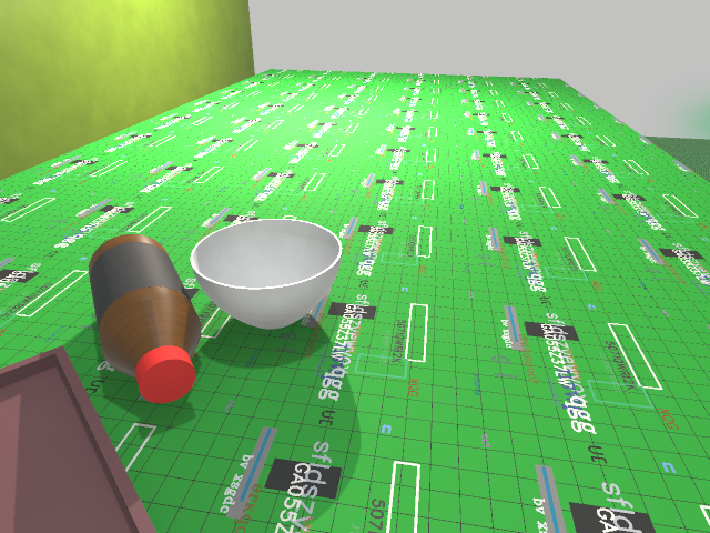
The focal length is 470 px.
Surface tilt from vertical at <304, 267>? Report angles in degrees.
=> 35 deg
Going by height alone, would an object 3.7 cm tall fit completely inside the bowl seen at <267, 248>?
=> yes
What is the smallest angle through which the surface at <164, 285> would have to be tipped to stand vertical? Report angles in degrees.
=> 60 deg
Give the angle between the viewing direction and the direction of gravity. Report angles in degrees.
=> 60 deg
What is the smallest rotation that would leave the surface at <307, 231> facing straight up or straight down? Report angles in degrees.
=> 82 deg
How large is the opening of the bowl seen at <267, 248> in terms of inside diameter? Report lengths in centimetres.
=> 10.4 cm
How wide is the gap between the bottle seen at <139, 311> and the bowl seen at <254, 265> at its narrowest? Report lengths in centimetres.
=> 1.0 cm
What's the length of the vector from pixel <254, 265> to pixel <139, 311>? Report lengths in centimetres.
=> 12.4 cm
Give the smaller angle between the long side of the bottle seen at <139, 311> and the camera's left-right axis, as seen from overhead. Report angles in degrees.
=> 60 deg
